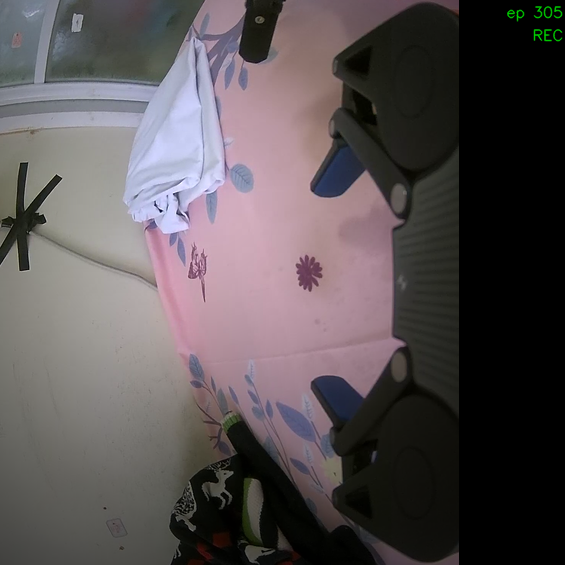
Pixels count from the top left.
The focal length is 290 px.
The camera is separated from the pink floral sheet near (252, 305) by 278 mm.
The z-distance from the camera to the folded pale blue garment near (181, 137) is 317 mm.
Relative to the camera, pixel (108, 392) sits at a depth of 374 mm.
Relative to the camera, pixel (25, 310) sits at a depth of 354 mm.
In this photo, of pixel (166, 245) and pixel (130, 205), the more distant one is pixel (166, 245).
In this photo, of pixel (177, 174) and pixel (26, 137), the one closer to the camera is pixel (177, 174).
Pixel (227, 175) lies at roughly 281 mm from the camera.
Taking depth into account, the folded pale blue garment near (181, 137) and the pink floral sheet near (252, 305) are 222 mm apart.
